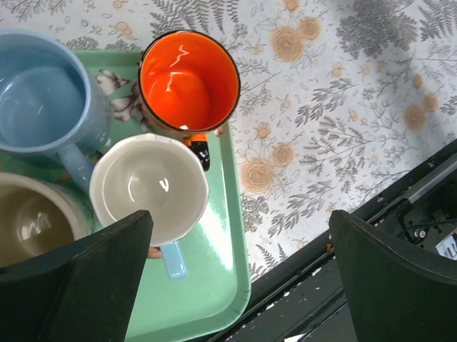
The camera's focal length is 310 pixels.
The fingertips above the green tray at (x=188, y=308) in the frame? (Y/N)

Y

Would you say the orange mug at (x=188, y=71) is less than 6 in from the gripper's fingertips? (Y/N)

N

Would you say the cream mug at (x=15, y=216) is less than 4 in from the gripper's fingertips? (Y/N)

N

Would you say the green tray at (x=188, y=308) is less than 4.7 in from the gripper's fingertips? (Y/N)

N

